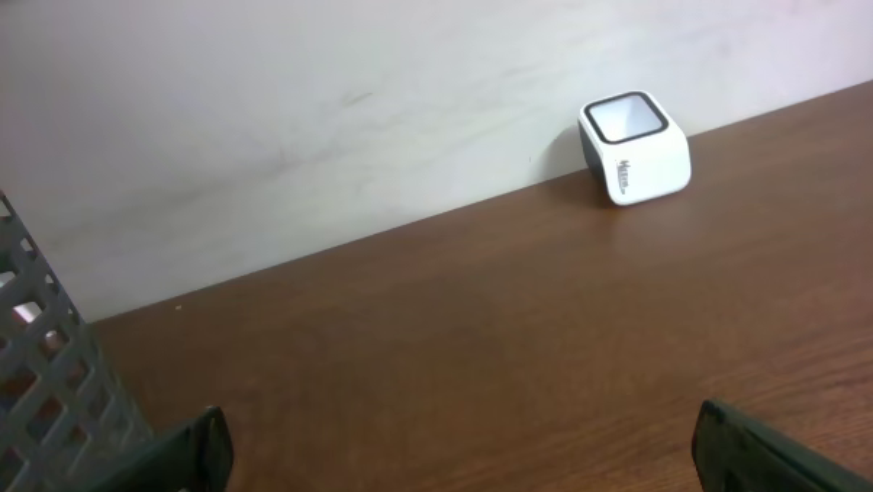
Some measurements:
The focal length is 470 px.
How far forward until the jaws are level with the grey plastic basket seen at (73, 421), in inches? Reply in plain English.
For the fingertips to be even with the grey plastic basket seen at (73, 421), the arm must advance 4.7 inches.
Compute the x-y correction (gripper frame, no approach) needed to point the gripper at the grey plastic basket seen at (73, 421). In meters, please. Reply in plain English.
The in-plane displacement from the gripper axis to the grey plastic basket seen at (73, 421) amounts to 0.213 meters left and 0.117 meters down.
